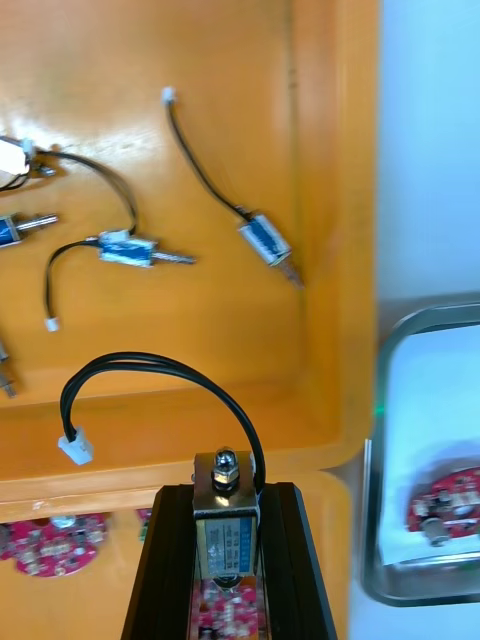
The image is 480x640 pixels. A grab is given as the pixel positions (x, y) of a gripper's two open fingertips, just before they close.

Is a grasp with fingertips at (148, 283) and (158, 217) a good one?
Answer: Yes

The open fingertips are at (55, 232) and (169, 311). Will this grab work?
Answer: No

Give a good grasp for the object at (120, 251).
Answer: [[131, 207], [131, 278]]

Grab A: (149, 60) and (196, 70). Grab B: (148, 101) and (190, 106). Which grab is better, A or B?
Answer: B

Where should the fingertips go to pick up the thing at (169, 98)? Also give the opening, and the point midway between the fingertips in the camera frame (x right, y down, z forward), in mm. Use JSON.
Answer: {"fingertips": [[144, 101], [195, 106]], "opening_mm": 26, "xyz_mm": [-31, -107, 202]}

